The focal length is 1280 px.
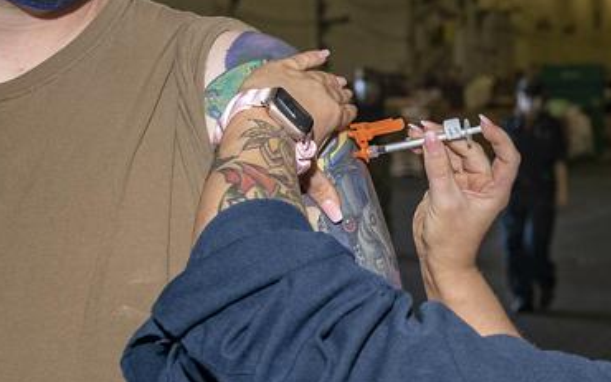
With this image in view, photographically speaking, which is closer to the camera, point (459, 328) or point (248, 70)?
point (459, 328)

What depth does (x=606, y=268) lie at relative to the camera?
38.8 feet

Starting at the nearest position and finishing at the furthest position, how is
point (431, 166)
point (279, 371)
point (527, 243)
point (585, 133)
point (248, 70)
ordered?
point (279, 371), point (248, 70), point (431, 166), point (527, 243), point (585, 133)

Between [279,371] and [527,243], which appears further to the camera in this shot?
[527,243]

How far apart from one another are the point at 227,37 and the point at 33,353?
17.8 inches

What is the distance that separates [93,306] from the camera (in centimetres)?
155

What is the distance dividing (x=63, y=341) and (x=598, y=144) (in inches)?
1100

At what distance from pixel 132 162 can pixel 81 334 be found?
21 cm

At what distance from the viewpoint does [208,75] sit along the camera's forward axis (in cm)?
160

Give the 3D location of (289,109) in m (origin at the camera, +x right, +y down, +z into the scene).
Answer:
(-0.01, -0.08, 1.28)

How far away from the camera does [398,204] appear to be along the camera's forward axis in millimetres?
17189

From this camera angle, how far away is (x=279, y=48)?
1605 mm

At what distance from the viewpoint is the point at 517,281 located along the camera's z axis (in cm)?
979

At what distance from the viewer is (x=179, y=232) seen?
1561 millimetres

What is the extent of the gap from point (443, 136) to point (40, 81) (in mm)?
560

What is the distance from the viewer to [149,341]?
3.82 ft

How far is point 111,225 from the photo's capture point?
1561 mm

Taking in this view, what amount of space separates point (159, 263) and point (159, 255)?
1 centimetres

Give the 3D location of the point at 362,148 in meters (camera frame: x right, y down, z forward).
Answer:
(0.08, -0.06, 1.68)

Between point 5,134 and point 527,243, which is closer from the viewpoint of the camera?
point 5,134

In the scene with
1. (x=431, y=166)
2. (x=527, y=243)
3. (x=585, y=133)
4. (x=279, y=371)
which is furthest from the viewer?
(x=585, y=133)

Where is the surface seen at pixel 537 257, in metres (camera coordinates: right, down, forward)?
(1.79, 0.51, 9.81)

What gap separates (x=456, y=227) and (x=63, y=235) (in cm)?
59
